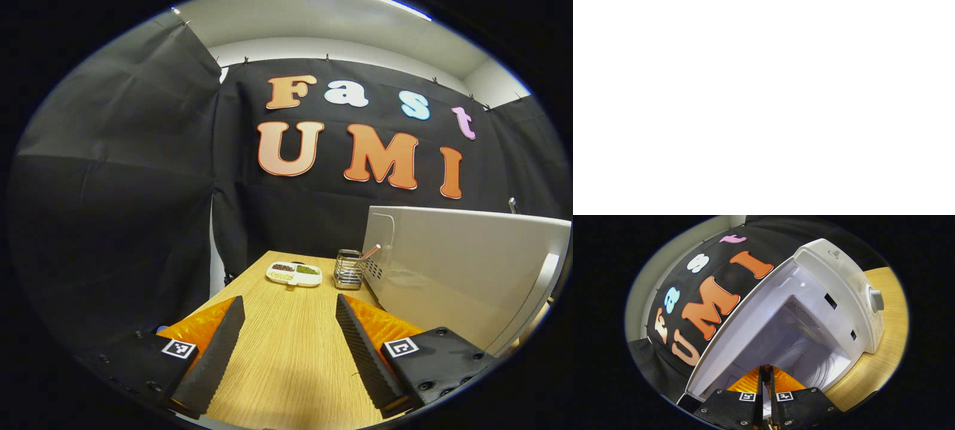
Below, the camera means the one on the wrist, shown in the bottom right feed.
Query: Given point (794, 388) and point (710, 330), return the one closer to the camera.
Result: Point (794, 388)
Query: Estimate how far from the lens point (696, 349) is.
Result: 51.7 cm
Query: Estimate how far from the lens point (786, 272) is.
Result: 7.3 cm
Query: How far does the camera sit from point (757, 259)?
Result: 48.6 cm
Query: Depth of point (792, 387) from the viewer?
Result: 7.4 cm
